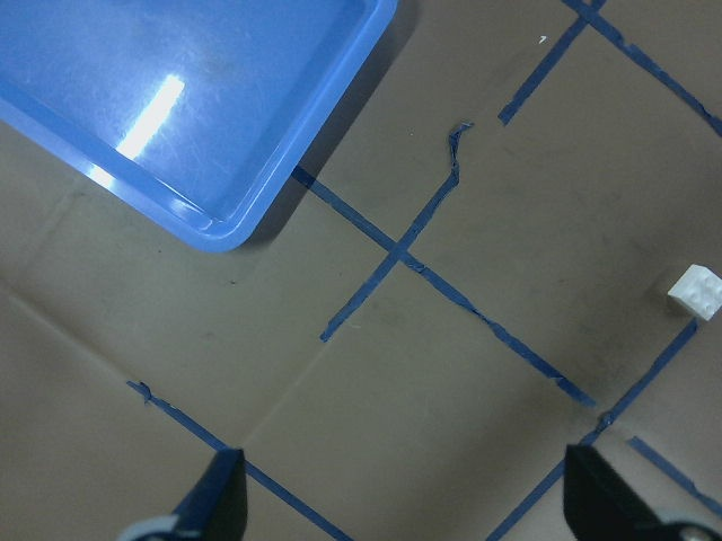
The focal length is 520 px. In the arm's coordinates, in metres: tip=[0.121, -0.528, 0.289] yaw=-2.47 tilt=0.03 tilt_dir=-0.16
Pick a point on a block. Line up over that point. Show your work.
Block: at (697, 291)
Where the gripper would land: (384, 306)
Error right in the picture ≈ 0.250 m
Error up in the picture ≈ 0.012 m
Picture right, in the arm's axes = (cos(yaw), sin(yaw)) = (cos(-2.47), sin(-2.47)) = (-0.783, -0.622)
Picture up, in the arm's axes = (-sin(yaw), cos(yaw)) = (0.622, -0.783)
Move = error right * picture right + error up * picture up = 0.250 * (-0.783, -0.622) + 0.012 * (0.622, -0.783) = (-0.188, -0.165) m
Target = tip + move = (0.121, -0.528) + (-0.188, -0.165) = (-0.067, -0.693) m
Length of the move = sqrt((-0.188)^2 + (-0.165)^2) = 0.250 m
Lined up to begin with (within 0.02 m)? 0.250 >= 0.02, so no
